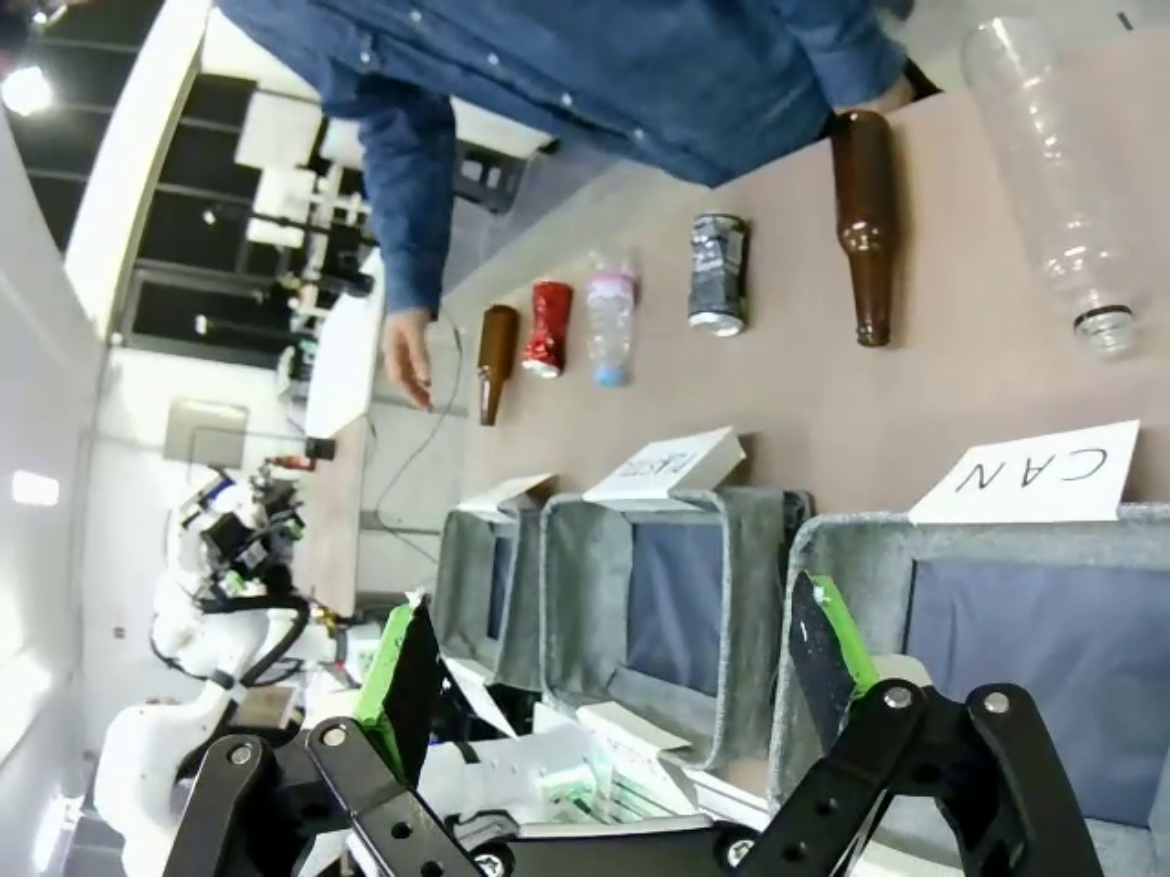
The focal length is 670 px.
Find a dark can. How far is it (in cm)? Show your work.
Location: (717, 274)
Edges: (691, 272), (744, 275)
Span in pixels = √((744 - 691)² + (275 - 272)²) = 53 px
Physical span ≈ 5.1 cm
Distance = focal length · physical span / span in pixels = 670 · 5.1 / 53 = 64.5 cm
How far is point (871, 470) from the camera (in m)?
0.47
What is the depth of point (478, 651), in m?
0.85
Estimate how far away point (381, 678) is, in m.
0.12
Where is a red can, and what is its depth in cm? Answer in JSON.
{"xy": [551, 327], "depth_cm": 87.1}
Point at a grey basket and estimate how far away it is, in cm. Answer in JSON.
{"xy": [878, 570], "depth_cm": 42.7}
